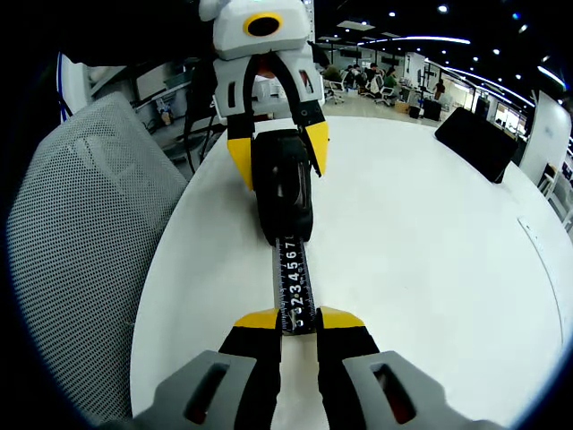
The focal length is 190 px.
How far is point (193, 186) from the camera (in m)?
0.25
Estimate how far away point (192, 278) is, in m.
0.15
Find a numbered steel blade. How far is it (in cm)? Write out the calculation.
Pixel: (295, 291)
Edge pixels: (278, 287), (310, 284)
Size in the image = sqrt((310 - 278)^2 + (287 - 284)^2) = 32 px
Real size ≈ 2.3 cm
Distance = focal length * real size / size in the image = 190 * 2.3 / 32 = 13.7 cm
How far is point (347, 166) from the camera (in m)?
0.26
